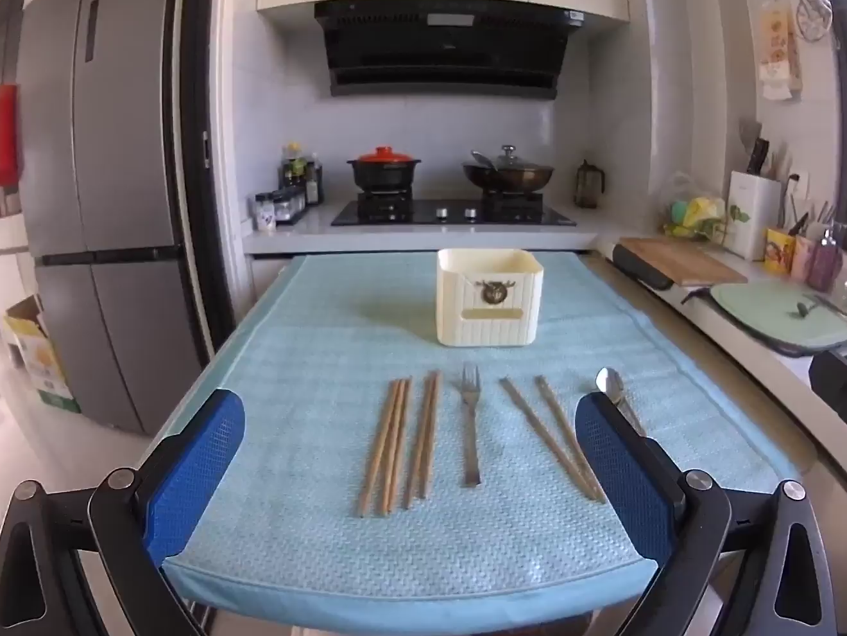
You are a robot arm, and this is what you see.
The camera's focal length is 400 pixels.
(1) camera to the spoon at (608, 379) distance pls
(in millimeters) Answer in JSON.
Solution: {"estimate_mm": 479}
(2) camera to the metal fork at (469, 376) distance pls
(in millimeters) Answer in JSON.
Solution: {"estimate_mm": 540}
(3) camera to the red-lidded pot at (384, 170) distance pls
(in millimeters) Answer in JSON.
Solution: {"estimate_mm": 1234}
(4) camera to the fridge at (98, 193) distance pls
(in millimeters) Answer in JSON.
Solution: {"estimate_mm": 952}
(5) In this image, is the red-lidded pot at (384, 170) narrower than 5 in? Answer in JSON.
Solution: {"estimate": false}
